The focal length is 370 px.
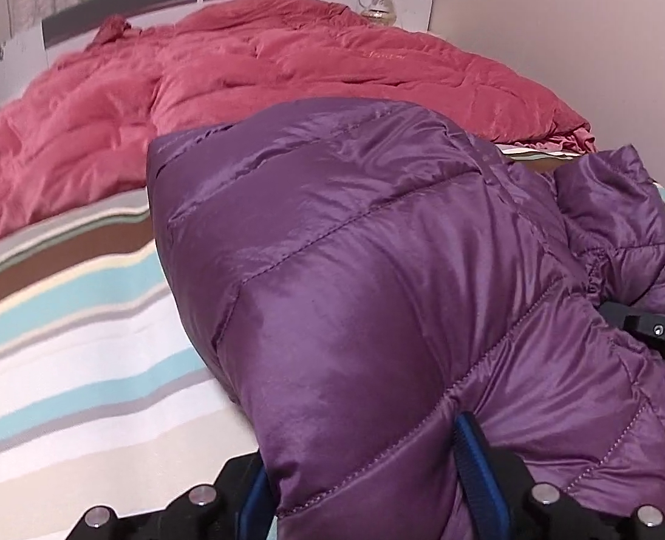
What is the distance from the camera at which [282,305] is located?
0.114 m

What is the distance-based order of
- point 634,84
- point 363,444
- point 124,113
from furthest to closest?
point 634,84 → point 124,113 → point 363,444

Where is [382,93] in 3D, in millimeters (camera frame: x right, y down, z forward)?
(99, -383, 734)

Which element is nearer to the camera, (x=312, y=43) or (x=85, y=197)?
(x=85, y=197)

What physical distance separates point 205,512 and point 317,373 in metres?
0.050

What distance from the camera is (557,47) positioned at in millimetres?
1231

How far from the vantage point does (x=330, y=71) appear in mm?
758

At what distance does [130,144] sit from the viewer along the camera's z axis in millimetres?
568

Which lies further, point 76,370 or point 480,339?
point 76,370

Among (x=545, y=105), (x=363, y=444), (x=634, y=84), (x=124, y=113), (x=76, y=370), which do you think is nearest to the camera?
(x=363, y=444)

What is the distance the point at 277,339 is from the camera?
0.360 ft

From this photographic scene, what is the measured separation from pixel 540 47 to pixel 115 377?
194.6cm

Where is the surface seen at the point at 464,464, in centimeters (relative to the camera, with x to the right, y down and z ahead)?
(3.8, 5.5, 9.2)

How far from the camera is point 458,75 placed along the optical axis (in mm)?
906

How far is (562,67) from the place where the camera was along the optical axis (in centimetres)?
125.3

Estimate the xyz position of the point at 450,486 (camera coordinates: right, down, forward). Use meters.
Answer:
(0.036, 0.066, 0.096)

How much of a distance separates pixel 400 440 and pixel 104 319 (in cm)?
21.8

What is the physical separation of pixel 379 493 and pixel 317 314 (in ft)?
0.180

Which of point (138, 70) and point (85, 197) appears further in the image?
point (138, 70)

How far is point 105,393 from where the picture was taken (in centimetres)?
18.5

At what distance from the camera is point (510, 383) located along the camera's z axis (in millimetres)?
117

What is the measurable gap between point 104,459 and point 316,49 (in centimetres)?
98.2

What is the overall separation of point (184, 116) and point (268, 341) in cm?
63.7
